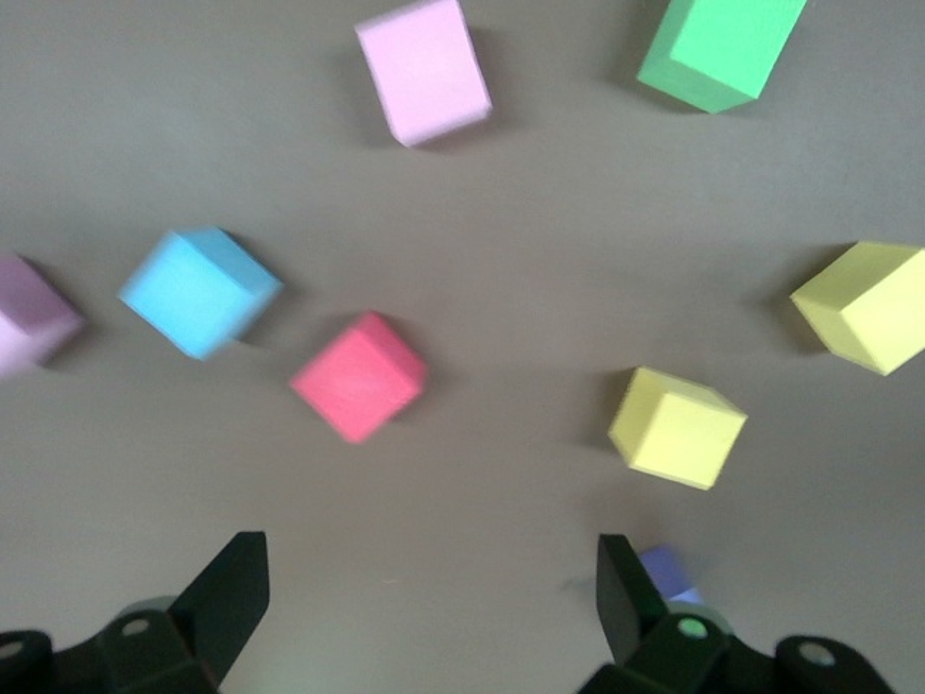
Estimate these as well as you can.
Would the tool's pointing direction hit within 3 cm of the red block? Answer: No.
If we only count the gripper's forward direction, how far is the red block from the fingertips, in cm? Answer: Approx. 21.9 cm.
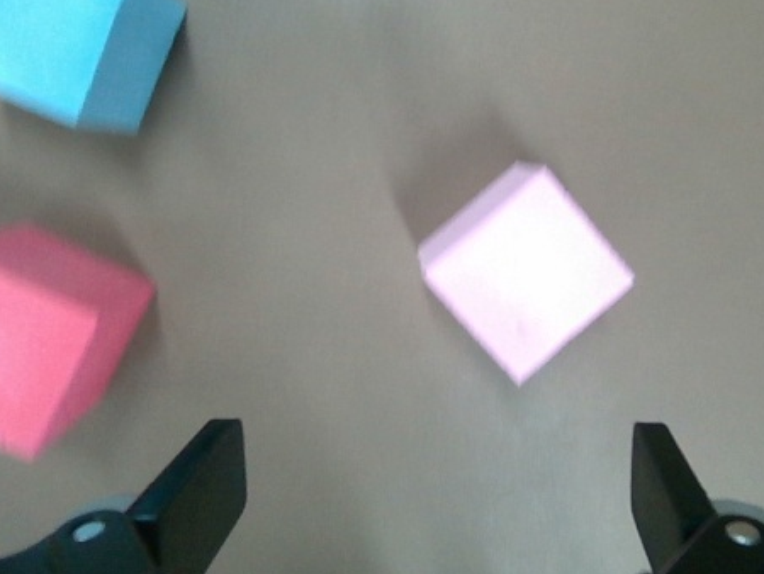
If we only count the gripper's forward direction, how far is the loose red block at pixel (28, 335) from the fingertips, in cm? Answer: Approx. 7.8 cm.
